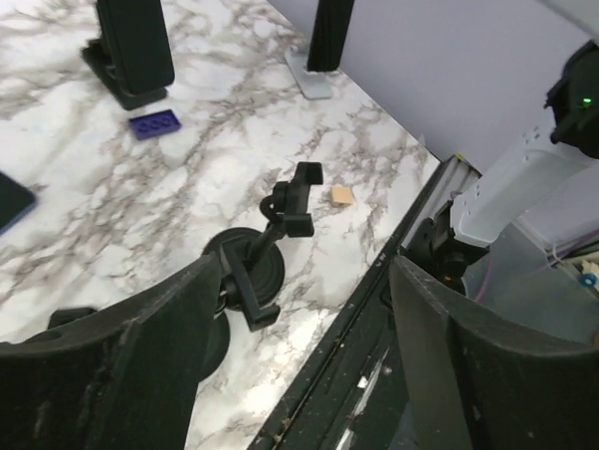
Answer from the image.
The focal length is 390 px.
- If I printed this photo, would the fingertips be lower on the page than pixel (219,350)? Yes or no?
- No.
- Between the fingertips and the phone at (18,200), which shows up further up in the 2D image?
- The phone at (18,200).
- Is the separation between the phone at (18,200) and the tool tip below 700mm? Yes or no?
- Yes.
